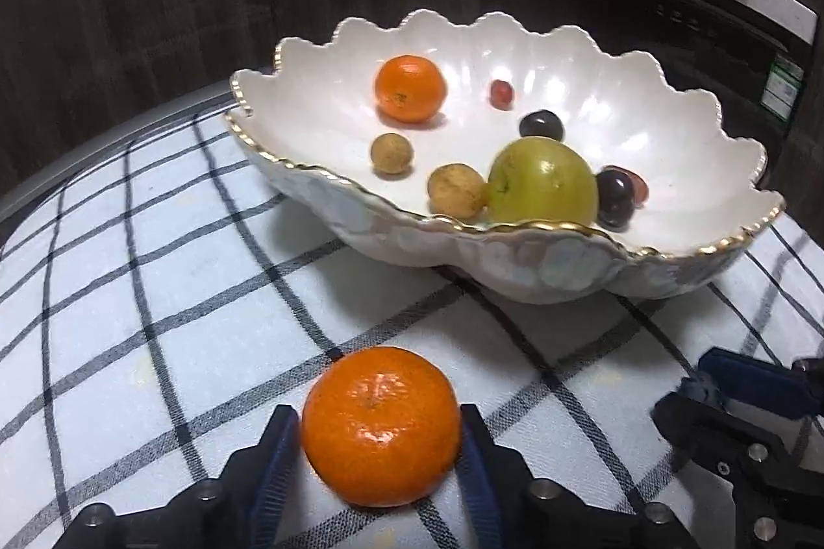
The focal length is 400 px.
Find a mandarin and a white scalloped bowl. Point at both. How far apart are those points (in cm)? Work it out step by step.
Mandarin: at (380, 426), depth ≈ 9.4 cm
White scalloped bowl: at (305, 121), depth ≈ 20.3 cm
Difference in the image plane ≈ 14.1 cm
Depth difference = 20.3 - 9.4 = 10.9 cm
Distance = √(difference in the image plane² + depth difference²) = √(14.1² + 10.9²) = 17.8 cm
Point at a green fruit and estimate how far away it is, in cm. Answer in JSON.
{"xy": [539, 180], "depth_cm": 13.1}
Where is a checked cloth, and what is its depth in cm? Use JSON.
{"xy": [132, 341], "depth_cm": 15.0}
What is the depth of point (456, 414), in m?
0.105
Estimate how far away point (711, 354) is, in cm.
11.4
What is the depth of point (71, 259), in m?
0.187
